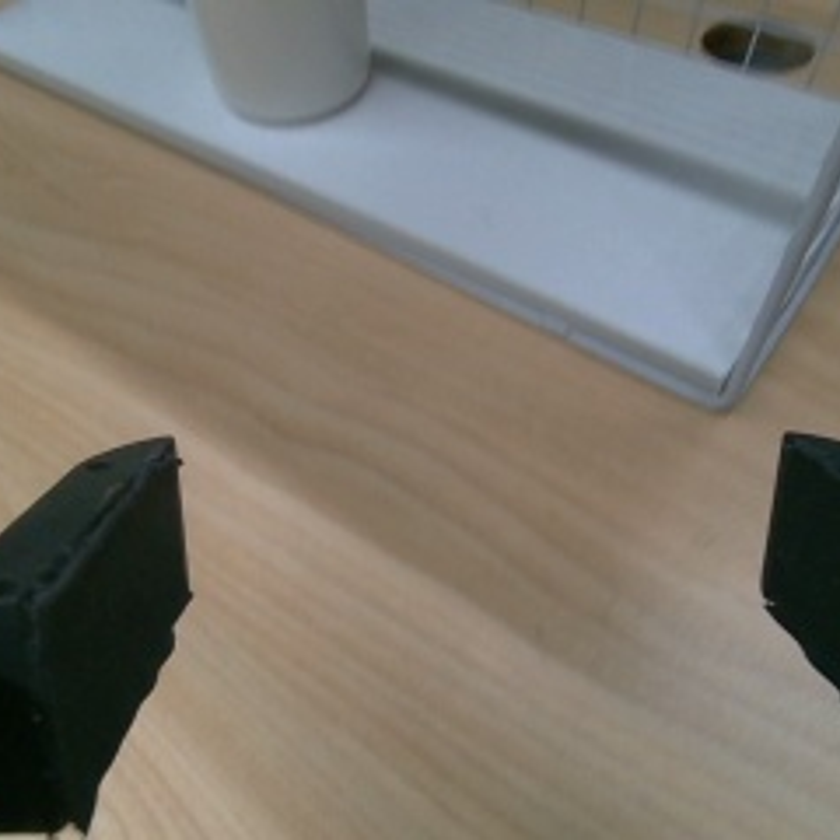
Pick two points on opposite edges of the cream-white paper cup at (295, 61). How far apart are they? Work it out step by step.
True size: about 6.0 cm
Edge pixels: (211, 61), (369, 61)
Apparent size = 369 - 211 = 158 px
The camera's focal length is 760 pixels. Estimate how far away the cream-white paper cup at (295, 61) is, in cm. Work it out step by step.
Depth = focal length * true size / apparent size = 760 * 6.0 / 158 = 28.9 cm
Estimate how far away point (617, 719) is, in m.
0.182
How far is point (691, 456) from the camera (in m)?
0.223
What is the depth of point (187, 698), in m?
0.192
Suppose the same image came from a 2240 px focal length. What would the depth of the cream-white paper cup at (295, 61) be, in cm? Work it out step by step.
Depth = focal length * true size / apparent size = 2240 * 6.0 / 158 = 85.1 cm
